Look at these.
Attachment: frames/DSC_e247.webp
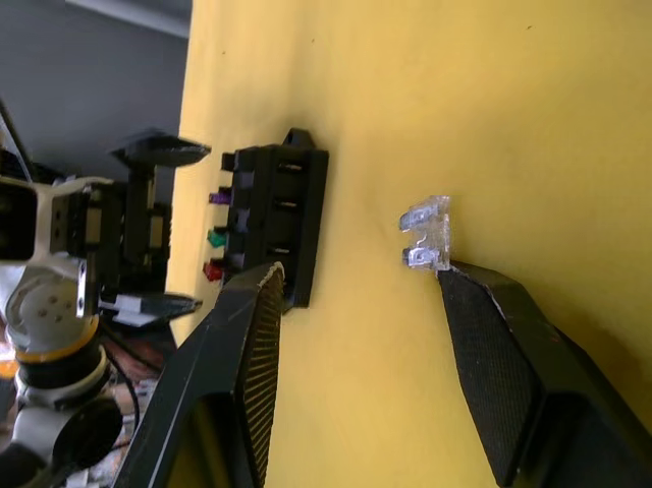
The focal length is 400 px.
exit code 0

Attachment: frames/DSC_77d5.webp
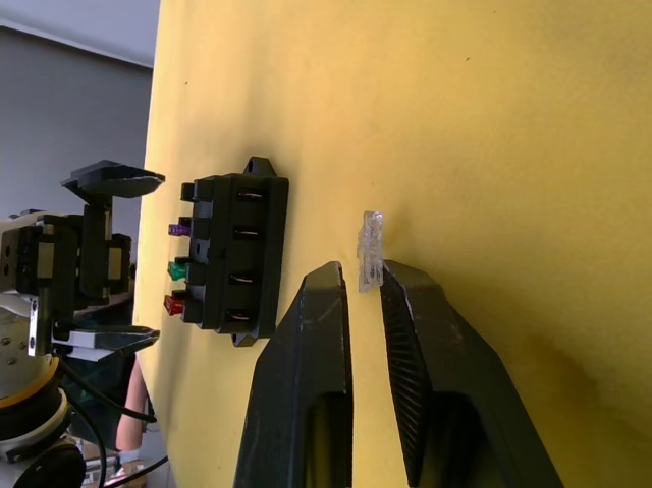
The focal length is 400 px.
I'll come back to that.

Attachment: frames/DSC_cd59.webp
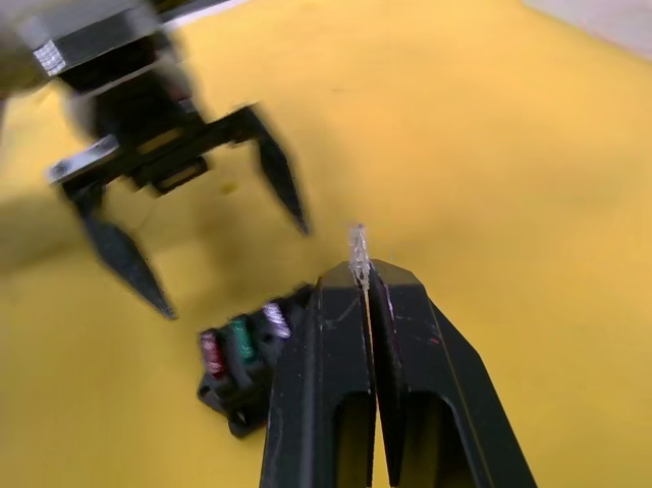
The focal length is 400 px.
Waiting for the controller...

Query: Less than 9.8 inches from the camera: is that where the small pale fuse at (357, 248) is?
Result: yes
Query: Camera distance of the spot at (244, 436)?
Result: Close to 6.9 inches.
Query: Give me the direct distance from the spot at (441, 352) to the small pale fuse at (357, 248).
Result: ~1.6 inches
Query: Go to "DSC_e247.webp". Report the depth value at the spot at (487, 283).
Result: Maybe 3.2 inches.
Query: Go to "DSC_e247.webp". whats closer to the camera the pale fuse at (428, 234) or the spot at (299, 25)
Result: The pale fuse at (428, 234).
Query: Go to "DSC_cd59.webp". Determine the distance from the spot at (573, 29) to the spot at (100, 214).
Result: That's roughly 15.4 inches.
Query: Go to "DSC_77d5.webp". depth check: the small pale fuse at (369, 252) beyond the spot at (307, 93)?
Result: no
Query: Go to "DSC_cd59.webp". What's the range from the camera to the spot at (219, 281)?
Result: 9.2 inches or so.
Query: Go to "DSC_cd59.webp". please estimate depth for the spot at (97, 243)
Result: The depth is 7.4 inches.
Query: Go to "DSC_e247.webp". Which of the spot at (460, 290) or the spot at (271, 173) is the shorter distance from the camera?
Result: The spot at (460, 290) is closest.
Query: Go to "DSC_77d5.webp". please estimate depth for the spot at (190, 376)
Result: Estimated at 10.7 inches.
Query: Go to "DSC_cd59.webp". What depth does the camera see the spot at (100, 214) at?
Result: Somewhere near 7.6 inches.
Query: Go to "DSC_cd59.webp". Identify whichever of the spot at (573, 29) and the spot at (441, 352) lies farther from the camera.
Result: That would be the spot at (573, 29).
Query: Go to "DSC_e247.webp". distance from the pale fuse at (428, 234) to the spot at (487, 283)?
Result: Roughly 0.9 inches in a straight line.
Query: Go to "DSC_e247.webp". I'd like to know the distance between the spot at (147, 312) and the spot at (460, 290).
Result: About 6.6 inches, straight-line.
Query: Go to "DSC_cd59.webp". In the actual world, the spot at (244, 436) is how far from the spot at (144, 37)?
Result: approx 6.6 inches
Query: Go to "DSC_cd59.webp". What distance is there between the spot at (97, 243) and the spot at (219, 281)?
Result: It's about 2.7 inches.
